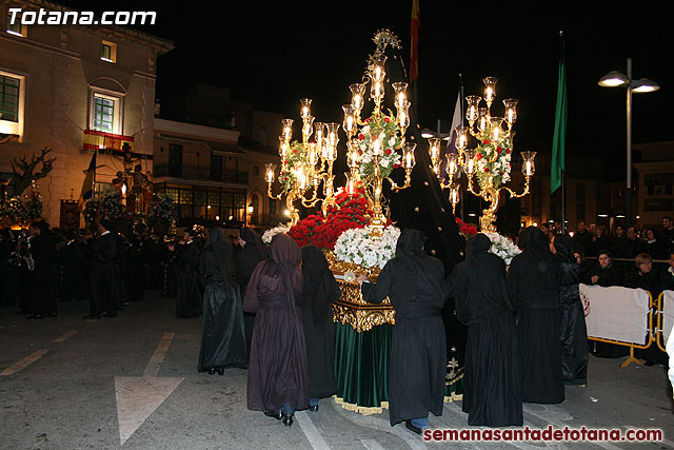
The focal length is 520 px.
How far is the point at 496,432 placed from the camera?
17.3ft

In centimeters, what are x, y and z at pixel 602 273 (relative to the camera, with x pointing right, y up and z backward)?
(467, -85, -919)

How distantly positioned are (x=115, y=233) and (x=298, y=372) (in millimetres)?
8797

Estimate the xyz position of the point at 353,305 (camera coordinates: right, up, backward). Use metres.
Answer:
(0.18, -0.89, -5.78)

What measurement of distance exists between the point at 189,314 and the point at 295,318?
7.07 m

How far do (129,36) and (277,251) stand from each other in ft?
92.5

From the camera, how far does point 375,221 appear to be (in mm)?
6664

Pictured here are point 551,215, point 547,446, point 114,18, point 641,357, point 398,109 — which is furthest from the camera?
point 551,215

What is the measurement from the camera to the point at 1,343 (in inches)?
337

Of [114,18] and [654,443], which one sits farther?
[114,18]

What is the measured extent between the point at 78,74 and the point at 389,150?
2586 centimetres

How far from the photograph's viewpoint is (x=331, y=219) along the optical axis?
7.34 m

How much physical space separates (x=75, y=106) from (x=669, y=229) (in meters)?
26.7

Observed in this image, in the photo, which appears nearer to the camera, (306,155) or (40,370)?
(40,370)

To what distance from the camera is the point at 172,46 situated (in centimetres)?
3106

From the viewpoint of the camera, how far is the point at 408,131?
7.48 metres

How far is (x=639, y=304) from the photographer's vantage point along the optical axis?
8.34 metres

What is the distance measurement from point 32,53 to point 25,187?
7.48 metres

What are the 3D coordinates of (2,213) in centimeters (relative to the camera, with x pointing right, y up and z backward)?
(-1072, 37, -1677)

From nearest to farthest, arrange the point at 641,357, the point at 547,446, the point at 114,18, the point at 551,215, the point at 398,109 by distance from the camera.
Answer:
the point at 547,446, the point at 398,109, the point at 641,357, the point at 114,18, the point at 551,215

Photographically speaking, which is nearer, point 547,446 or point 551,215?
point 547,446

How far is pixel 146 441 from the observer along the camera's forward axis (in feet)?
15.5

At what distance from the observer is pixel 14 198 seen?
1788cm
